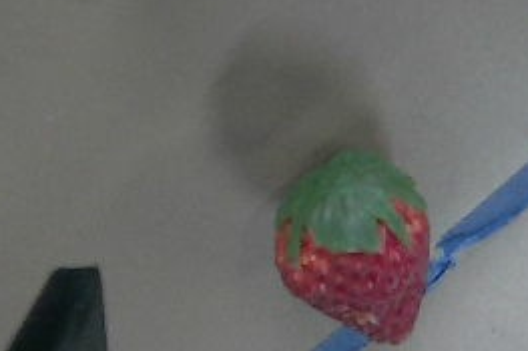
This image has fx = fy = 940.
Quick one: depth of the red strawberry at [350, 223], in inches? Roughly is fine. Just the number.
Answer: 7
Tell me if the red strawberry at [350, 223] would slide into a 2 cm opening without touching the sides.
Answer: No
